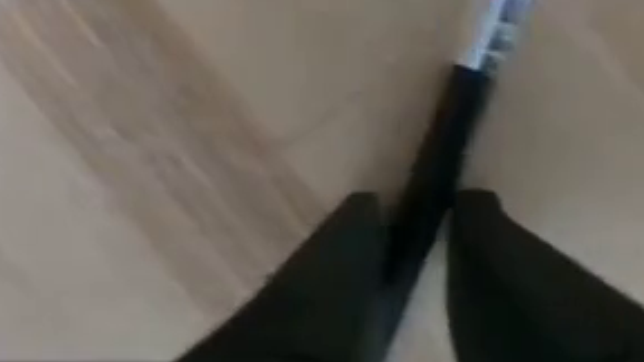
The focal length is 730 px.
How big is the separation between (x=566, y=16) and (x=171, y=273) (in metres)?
0.070

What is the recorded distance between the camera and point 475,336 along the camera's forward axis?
0.086 metres

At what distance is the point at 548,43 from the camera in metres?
0.095

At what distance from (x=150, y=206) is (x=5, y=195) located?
0.023m

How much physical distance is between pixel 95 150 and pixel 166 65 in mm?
18

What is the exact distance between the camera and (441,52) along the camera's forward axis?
0.098m

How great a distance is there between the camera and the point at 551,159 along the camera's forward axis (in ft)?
0.334

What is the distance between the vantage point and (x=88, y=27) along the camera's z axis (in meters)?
0.101

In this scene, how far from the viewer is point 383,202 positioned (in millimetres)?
108

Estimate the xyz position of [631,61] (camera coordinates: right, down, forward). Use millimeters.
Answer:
(42, -16, 95)

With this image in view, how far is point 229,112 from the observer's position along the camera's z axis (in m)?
0.104

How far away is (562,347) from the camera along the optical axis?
63 mm

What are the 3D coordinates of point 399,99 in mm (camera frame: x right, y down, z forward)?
(11, -12, 101)

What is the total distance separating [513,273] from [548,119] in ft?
0.104

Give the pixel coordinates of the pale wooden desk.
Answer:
(61,25)
